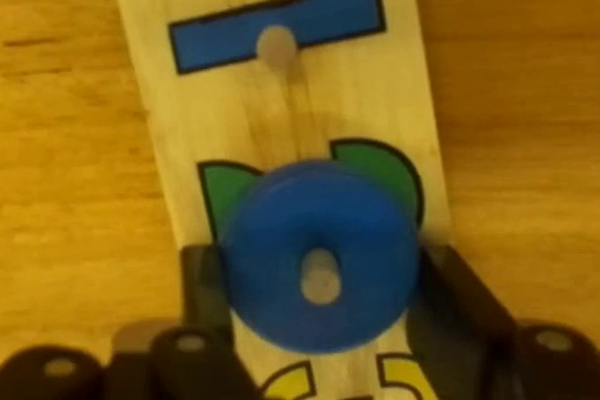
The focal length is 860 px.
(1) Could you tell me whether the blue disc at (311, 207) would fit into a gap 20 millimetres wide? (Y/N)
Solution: N
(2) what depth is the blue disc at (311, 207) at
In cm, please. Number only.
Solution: 15.5
